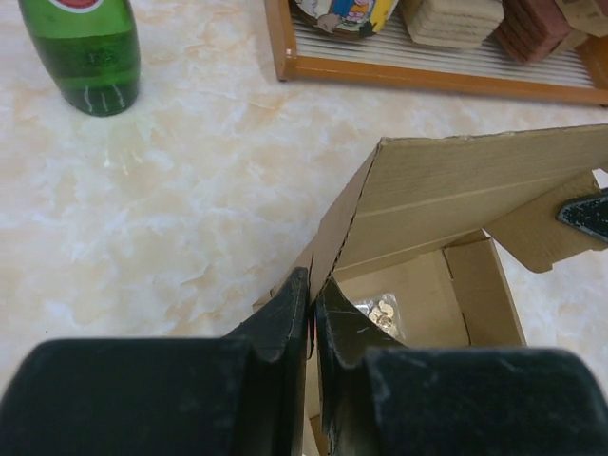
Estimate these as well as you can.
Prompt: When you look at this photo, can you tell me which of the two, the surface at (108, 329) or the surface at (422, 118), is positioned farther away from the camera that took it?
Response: the surface at (422, 118)

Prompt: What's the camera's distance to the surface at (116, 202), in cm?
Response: 28.3 centimetres

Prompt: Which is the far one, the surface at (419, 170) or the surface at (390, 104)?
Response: the surface at (390, 104)

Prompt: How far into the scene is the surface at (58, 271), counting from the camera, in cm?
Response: 25.3 centimetres

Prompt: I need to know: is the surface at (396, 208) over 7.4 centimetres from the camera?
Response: yes

